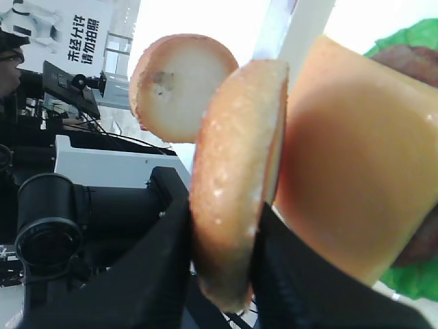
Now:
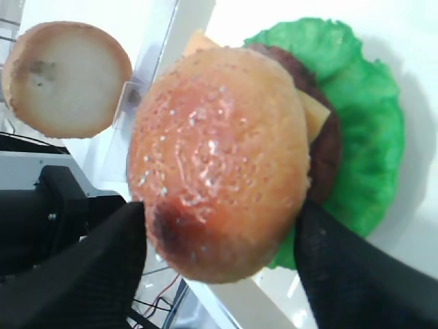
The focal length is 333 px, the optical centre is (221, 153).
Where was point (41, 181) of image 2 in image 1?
[152, 180]
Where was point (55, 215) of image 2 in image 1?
[164, 213]
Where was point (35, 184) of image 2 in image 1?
[147, 183]
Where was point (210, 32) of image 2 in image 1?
[327, 33]
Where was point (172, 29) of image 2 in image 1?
[286, 33]
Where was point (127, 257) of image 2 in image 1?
on the gripper
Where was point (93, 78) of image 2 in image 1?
[206, 86]
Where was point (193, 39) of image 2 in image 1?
[320, 43]
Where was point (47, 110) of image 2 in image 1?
[165, 117]
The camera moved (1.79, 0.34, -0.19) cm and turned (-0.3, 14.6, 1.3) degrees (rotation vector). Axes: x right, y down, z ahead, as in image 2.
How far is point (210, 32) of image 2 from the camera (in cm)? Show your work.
Match in image 1: (327, 33)
Lens distortion: small
Corrected for the turn = (327, 33) rotated by (0.3, -14.6, -1.3) degrees = (236, 35)
Parallax in x = 236 - 210 = 26 px
Pixels from centre = 236 - 221 = 15 px
Depth = (focal length × move right - pixels from centre × move ahead) / parallax = (333 × 1.79 - 15 × (-0.19)) / 26 = (596.07 - (-2.85)) / 26 = 598.92 / 26 = 23.0 cm
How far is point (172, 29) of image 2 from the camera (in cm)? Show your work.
Match in image 1: (286, 33)
Lens distortion: small
Corrected for the turn = (286, 33) rotated by (0.3, -14.6, -1.3) degrees = (198, 32)
Parallax in x = 198 - 172 = 26 px
Pixels from centre = 198 - 221 = -23 px
Depth = (focal length × move right - pixels from centre × move ahead) / parallax = (333 × 1.79 - (-23) × (-0.19)) / 26 = (596.07 - 4.37) / 26 = 591.7 / 26 = 22.8 cm
